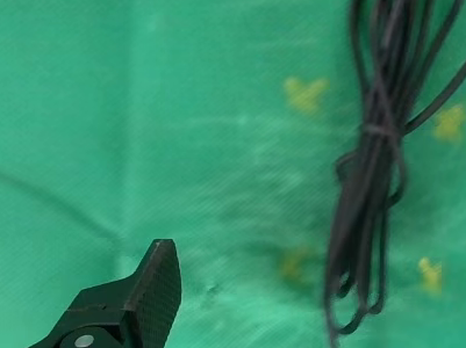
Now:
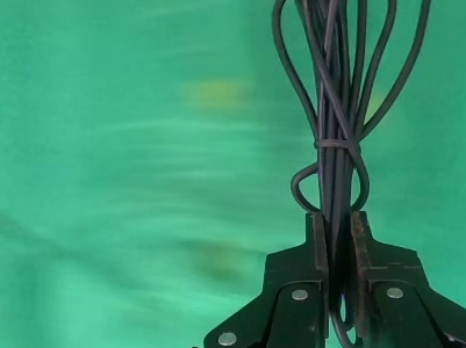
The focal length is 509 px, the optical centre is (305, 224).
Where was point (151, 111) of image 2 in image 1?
[237, 106]
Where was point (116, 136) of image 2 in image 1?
[199, 129]
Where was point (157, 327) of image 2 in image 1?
[219, 333]
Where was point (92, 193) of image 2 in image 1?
[167, 187]
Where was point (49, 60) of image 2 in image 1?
[137, 42]
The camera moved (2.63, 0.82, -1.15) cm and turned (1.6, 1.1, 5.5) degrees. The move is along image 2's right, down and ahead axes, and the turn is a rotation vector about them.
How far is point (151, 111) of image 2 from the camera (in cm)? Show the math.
In image 1: (237, 106)
Lens distortion: small
Without the rotation = (237, 106) rotated by (-1.6, -1.1, -5.5) degrees = (217, 128)
Disparity in x = 217 - 151 = 66 px
Pixels from centre = 217 - 305 = -88 px
Depth = (focal length * move right - pixels from centre * move ahead) / disparity = (509 * 2.63 - (-88) * (-1.15)) / 66 = (1338.67 - 101.2) / 66 = 1237.47 / 66 = 18.7 cm
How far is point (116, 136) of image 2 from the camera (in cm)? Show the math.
In image 1: (199, 129)
Lens distortion: small
Without the rotation = (199, 129) rotated by (-1.6, -1.1, -5.5) degrees = (181, 154)
Disparity in x = 181 - 116 = 65 px
Pixels from centre = 181 - 305 = -124 px
Depth = (focal length * move right - pixels from centre * move ahead) / disparity = (509 * 2.63 - (-124) * (-1.15)) / 65 = (1338.67 - 142.6) / 65 = 1196.07 / 65 = 18.4 cm
